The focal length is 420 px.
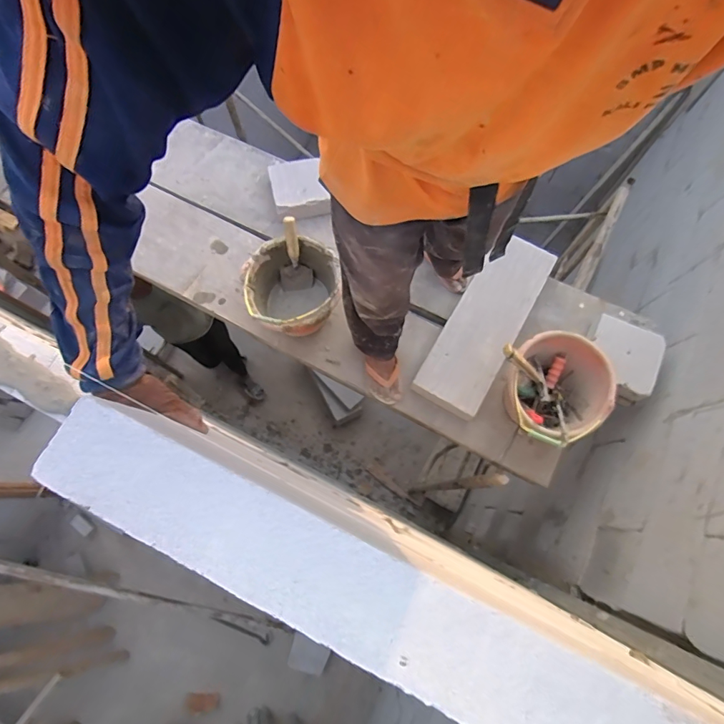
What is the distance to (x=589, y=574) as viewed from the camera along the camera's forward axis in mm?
1273

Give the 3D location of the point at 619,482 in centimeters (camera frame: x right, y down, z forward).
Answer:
(80.0, 37.5, 131.3)

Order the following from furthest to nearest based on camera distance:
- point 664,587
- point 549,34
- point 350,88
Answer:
point 664,587, point 350,88, point 549,34

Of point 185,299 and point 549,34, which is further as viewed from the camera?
point 185,299

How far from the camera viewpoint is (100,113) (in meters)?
0.274

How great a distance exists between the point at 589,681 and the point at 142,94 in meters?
0.489

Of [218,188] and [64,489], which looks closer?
[64,489]

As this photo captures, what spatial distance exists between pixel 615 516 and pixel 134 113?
1469mm

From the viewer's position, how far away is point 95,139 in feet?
0.945

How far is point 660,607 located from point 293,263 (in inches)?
49.79

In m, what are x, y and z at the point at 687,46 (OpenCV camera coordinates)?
(0.168, -0.162, 0.217)

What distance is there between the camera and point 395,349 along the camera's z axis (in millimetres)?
1312

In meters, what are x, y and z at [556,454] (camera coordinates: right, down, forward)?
(0.587, 0.279, 1.270)

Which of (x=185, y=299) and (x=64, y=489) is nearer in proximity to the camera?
(x=64, y=489)

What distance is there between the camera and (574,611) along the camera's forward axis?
104.4 cm

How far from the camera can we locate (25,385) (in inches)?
21.72

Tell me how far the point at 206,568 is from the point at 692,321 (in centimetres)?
156.5

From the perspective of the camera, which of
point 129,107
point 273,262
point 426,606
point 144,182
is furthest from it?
point 273,262

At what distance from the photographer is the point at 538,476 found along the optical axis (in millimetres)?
1246

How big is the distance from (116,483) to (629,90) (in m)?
0.445

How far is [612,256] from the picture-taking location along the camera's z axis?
7.703 ft

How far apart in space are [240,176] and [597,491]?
174.1 centimetres

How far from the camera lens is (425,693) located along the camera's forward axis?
0.289 m
